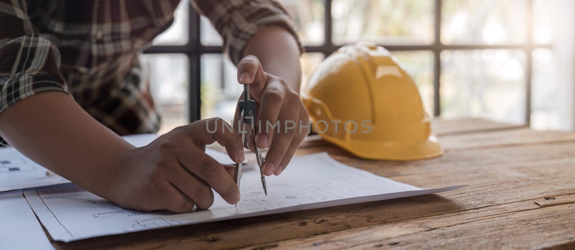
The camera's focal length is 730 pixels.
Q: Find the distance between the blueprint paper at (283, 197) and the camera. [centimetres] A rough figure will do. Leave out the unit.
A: 91
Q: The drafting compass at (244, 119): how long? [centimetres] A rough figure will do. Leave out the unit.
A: 14
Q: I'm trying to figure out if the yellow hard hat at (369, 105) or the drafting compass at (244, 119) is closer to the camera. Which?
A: drafting compass
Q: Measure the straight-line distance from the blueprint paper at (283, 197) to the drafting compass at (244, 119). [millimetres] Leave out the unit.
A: 120
